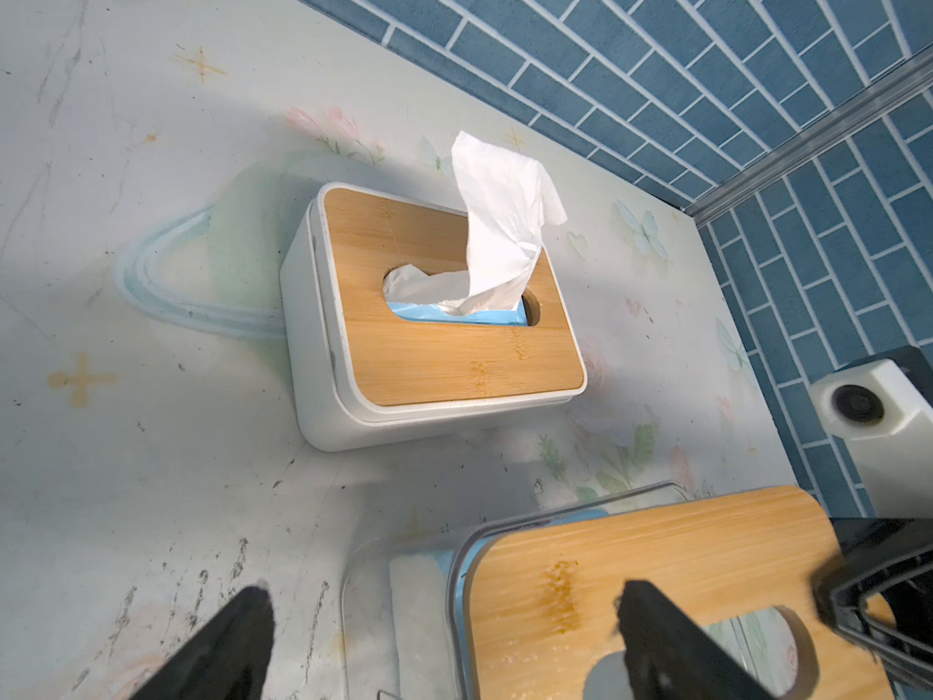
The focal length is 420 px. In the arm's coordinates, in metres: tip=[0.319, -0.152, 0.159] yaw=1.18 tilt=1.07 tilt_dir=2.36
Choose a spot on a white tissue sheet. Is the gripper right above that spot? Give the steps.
White tissue sheet: pixel (507, 190)
Spot straight below the gripper: (272, 587)
Offset right in the picture ≈ 0.039 m
Offset up in the picture ≈ 0.146 m
Picture right, in the arm's axes = (cos(yaw), sin(yaw)) = (cos(1.18), sin(1.18)) = (0.381, 0.925)
Picture up, in the arm's axes = (-sin(yaw), cos(yaw)) = (-0.925, 0.381)
Move = offset right × picture right + offset up × picture up = 0.039 × (0.381, 0.925) + 0.146 × (-0.925, 0.381) = (-0.120, 0.092) m
New position = tip + move = (0.319, -0.152) + (-0.120, 0.092) = (0.199, -0.060) m
Distance to move = √((-0.120)² + 0.092²) = 0.151 m
Lined up (within 0.02 m)? 0.151 ≥ 0.02, so no
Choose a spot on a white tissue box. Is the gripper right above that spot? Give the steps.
White tissue box: pixel (391, 378)
Spot straight below the gripper: (272, 587)
Offset right in the picture ≈ 0.022 m
Offset up in the picture ≈ 0.081 m
Picture right, in the arm's axes = (cos(yaw), sin(yaw)) = (cos(1.18), sin(1.18)) = (0.381, 0.925)
Picture up, in the arm's axes = (-sin(yaw), cos(yaw)) = (-0.925, 0.381)
Move = offset right × picture right + offset up × picture up = 0.022 × (0.381, 0.925) + 0.081 × (-0.925, 0.381) = (-0.067, 0.051) m
New position = tip + move = (0.319, -0.152) + (-0.067, 0.051) = (0.252, -0.101) m
Distance to move = √((-0.067)² + 0.051²) = 0.084 m
Lined up (within 0.02 m)? 0.084 ≥ 0.02, so no
